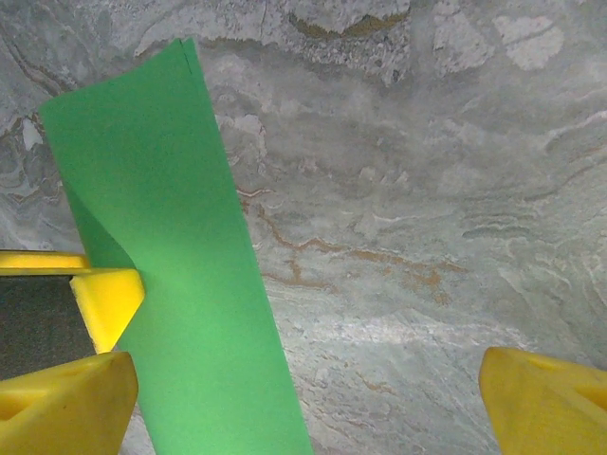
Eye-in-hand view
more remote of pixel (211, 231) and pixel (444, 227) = pixel (211, 231)
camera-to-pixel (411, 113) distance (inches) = 4.4
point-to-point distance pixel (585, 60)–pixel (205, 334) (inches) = 6.9
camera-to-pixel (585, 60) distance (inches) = 3.5
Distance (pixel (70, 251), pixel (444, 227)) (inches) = 8.7
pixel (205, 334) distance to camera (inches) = 7.1
